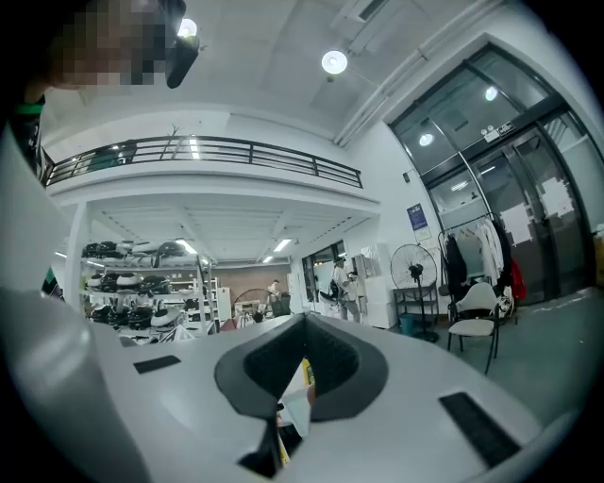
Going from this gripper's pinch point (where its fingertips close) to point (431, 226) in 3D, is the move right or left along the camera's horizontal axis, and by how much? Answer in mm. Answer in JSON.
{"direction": "right", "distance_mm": 2338}

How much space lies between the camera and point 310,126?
10.606ft

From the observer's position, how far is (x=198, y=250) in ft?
12.576

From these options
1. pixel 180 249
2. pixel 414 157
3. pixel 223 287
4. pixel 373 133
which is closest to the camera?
pixel 180 249

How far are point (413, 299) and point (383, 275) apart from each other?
822 millimetres

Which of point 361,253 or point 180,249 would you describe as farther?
point 361,253

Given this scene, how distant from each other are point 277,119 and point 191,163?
8.743 feet

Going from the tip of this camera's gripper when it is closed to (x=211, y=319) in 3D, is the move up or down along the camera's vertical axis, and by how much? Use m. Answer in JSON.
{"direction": "down", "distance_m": 1.078}

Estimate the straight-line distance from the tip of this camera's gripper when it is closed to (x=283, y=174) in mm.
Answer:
2296

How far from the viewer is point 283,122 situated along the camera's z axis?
301.0 centimetres

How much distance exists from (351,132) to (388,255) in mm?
3446

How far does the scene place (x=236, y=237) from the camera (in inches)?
152.20

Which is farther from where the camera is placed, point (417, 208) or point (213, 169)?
point (417, 208)

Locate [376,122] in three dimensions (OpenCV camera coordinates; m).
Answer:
(1.900, -3.267, 2.880)

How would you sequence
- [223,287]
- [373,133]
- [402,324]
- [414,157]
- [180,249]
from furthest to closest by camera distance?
[223,287] > [373,133] > [414,157] > [402,324] > [180,249]

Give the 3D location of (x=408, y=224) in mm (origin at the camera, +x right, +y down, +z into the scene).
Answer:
(2101, -409, 2521)

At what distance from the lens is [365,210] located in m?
2.867

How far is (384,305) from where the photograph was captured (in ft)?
8.108

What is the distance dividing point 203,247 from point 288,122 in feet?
13.919

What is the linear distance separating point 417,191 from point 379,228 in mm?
1167

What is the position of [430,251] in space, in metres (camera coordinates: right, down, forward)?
(2.314, 0.135, 2.118)

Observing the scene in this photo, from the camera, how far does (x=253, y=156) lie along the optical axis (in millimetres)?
2255

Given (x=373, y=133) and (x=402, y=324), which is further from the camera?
(x=373, y=133)

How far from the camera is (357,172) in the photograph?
3.488 m

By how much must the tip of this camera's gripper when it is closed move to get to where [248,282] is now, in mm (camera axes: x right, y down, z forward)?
(-2579, 1717, 6060)

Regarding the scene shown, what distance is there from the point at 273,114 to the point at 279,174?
2311 millimetres

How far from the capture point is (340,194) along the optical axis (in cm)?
262.5
